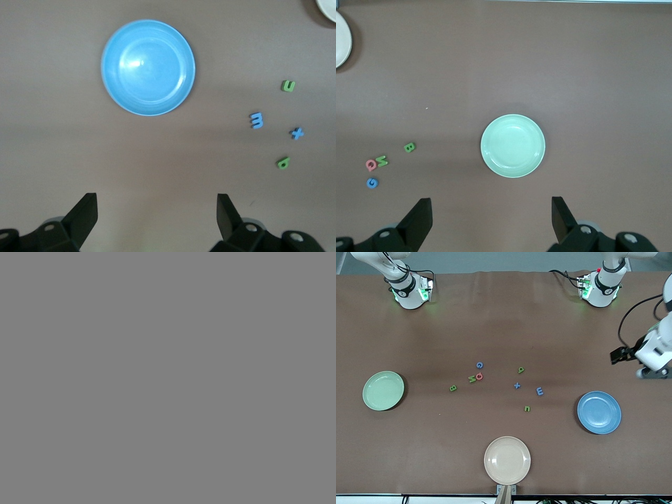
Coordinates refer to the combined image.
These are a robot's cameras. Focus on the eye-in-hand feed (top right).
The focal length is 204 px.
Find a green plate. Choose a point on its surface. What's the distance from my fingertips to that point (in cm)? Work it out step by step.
Where the fingertips would meet: at (491, 200), depth ≈ 16.4 cm
Green plate: at (513, 146), depth ≈ 64.7 cm
Forward = object depth − fingertip depth = 64.7 − 16.4 = 48.3 cm
Right of the fingertips ≈ 3.7 cm
Down from the fingertips ≈ 0.3 cm
Total distance = √(forward² + right² + down²) = √(48.3² + 3.7² + 0.3²) = 48.4 cm
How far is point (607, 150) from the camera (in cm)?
64.7
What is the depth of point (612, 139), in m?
0.645
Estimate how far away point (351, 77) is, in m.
0.642
